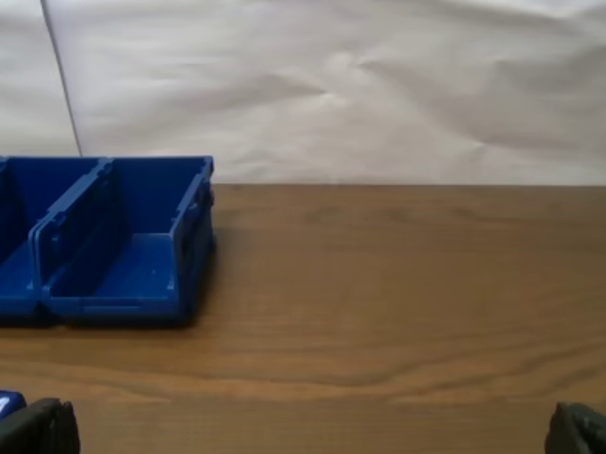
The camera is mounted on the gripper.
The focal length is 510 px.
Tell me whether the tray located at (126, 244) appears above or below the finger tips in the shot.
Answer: above
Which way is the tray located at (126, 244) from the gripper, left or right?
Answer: left
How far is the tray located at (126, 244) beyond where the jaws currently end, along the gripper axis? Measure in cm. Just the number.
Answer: 35.0
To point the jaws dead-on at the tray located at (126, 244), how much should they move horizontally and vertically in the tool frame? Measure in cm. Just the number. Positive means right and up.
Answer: -18.8, -15.2
